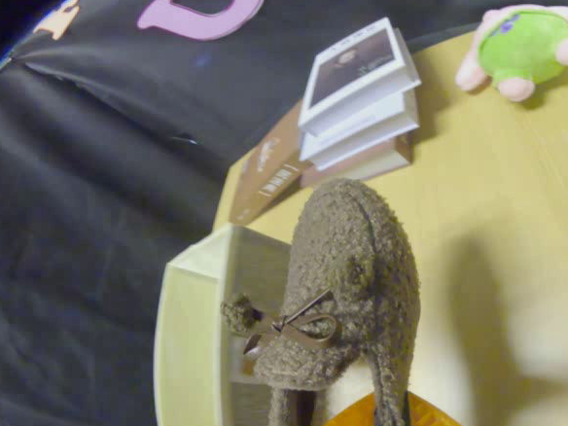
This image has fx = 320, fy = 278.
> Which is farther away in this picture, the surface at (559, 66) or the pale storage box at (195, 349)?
The pale storage box at (195, 349)
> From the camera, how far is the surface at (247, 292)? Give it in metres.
Approximately 0.273 m
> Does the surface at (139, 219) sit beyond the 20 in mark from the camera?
Yes
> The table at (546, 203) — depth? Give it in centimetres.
Approximately 22.7 cm
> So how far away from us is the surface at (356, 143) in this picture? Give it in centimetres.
Approximately 41.2 cm
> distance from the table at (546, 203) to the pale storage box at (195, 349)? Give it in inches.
Approximately 18.5 in
